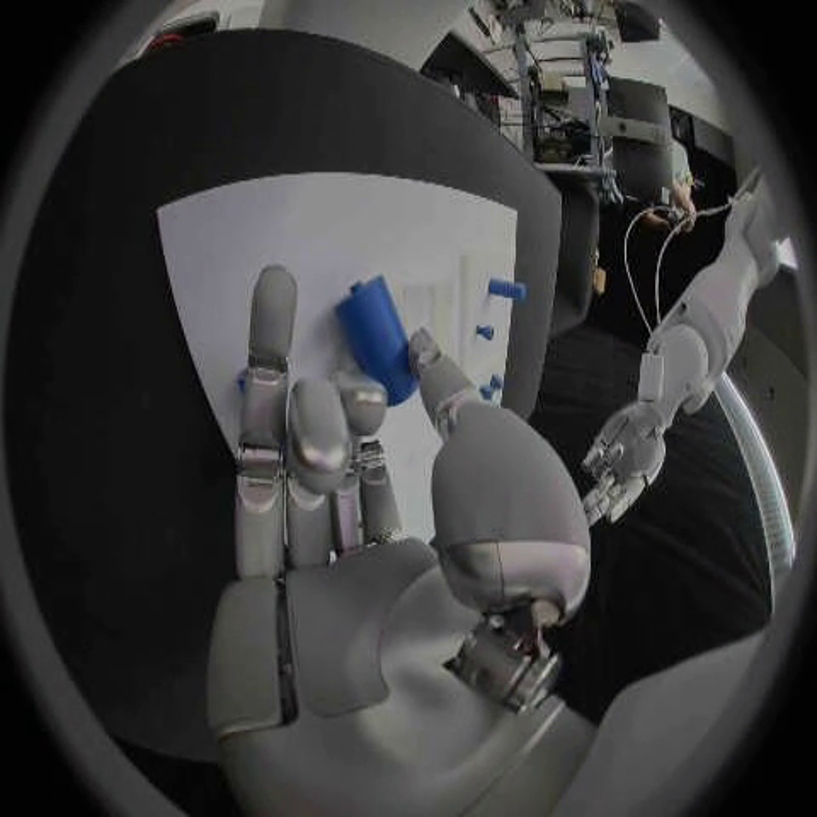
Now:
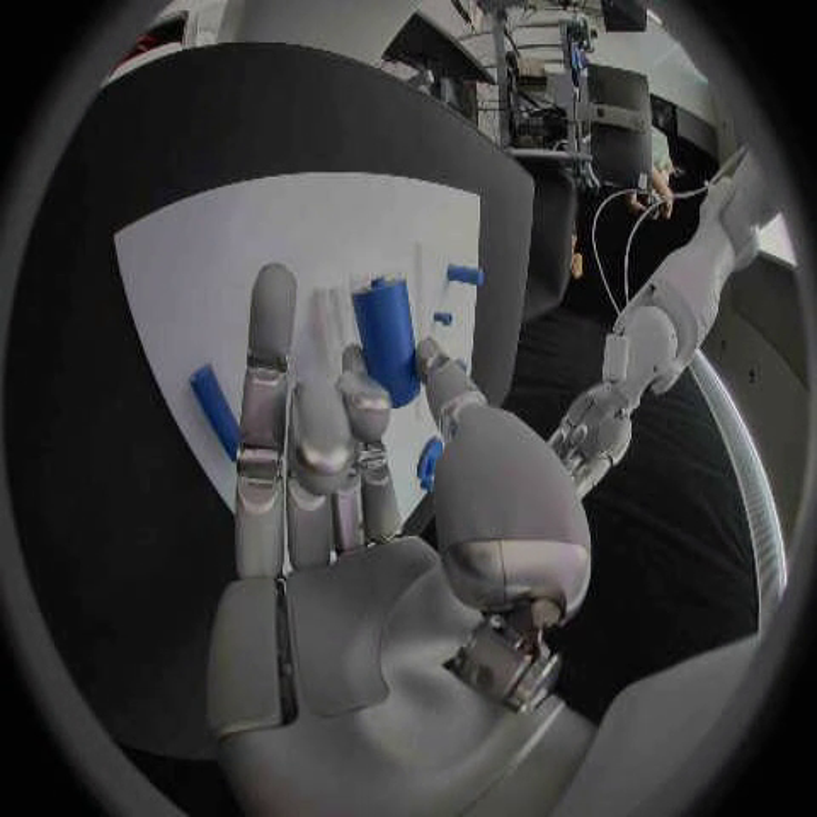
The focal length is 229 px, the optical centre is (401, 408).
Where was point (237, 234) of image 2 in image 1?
[290, 227]
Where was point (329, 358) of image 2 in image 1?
hidden
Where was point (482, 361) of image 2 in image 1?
[513, 377]
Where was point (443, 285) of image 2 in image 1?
[485, 298]
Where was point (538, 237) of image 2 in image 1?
[563, 252]
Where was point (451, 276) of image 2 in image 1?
[492, 290]
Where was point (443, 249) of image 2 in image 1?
[483, 262]
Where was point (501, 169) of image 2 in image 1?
[533, 183]
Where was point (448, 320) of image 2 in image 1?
[490, 335]
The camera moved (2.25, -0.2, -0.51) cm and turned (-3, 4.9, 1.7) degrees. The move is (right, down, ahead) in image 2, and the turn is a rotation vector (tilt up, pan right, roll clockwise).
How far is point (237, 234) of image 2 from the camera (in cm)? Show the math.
Match in image 1: (290, 227)
Lens distortion: too large to triangulate
Depth ≈ 9.5 cm
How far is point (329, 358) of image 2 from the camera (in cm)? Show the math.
Match in image 1: hidden, so can't triangulate
Depth ≈ 17.3 cm
